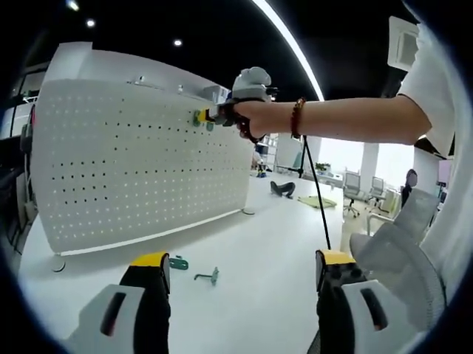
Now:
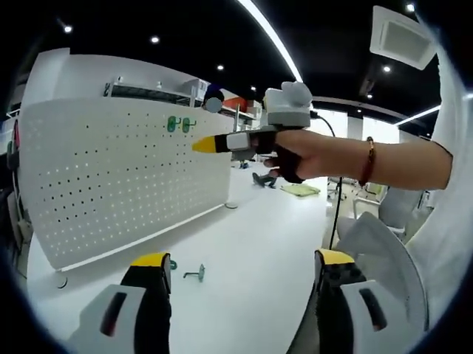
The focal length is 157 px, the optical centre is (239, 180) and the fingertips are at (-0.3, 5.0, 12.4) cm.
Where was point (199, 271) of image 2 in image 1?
[213, 274]
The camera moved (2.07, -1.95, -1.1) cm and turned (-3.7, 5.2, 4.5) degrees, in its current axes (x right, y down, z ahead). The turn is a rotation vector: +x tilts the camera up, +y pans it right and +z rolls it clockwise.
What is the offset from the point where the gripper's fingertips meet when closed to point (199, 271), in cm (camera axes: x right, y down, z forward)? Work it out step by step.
In image 1: (213, 274)
Lens distortion: too large to triangulate
Depth: about 27.5 cm
Right of the camera: about -8.2 cm
Down from the camera: about 18.6 cm
From the fingertips = (right, down, depth) - fingertips = (-8.2, 18.6, 27.5) - (-0.3, 5.0, 12.4) = (-7.9, 13.6, 15.1) cm
Would closing now pinch that exact spot? no
